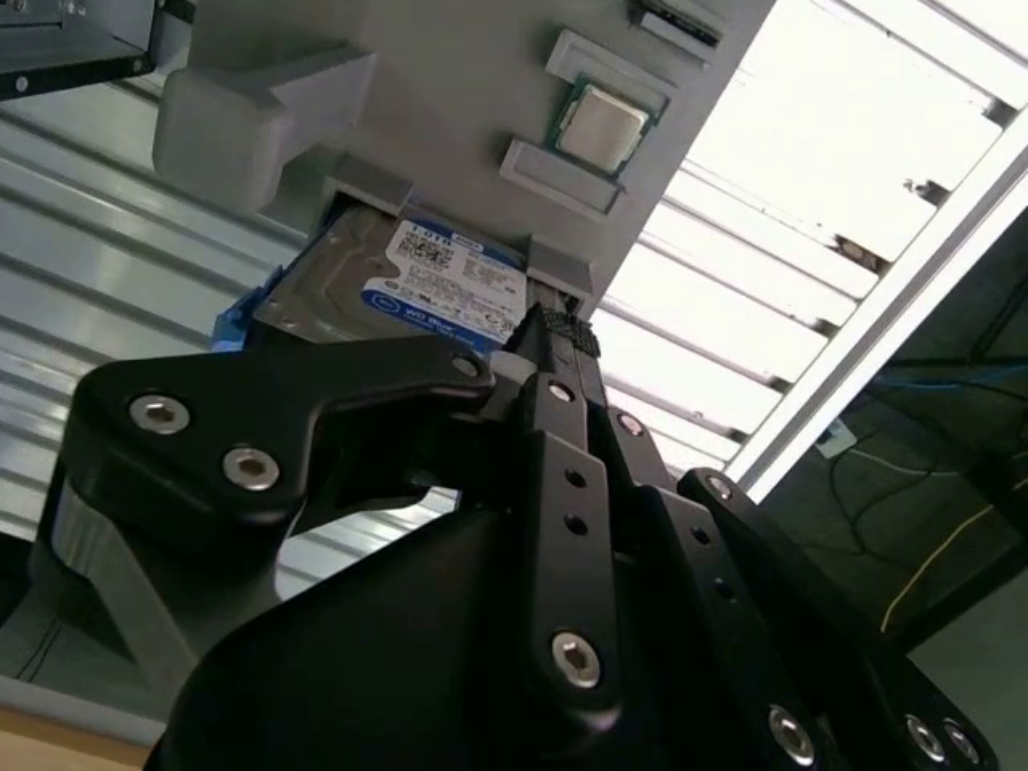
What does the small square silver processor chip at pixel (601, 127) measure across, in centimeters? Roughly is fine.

Approximately 3 centimeters

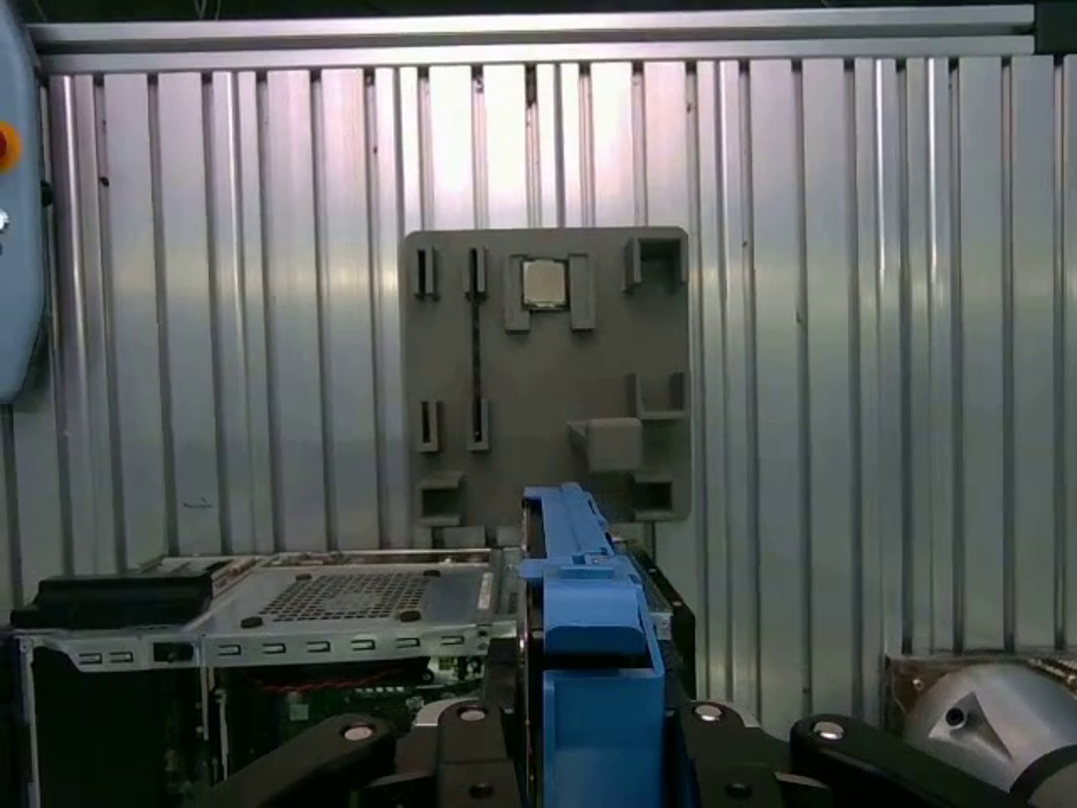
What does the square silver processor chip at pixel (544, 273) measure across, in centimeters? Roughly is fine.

Approximately 3 centimeters

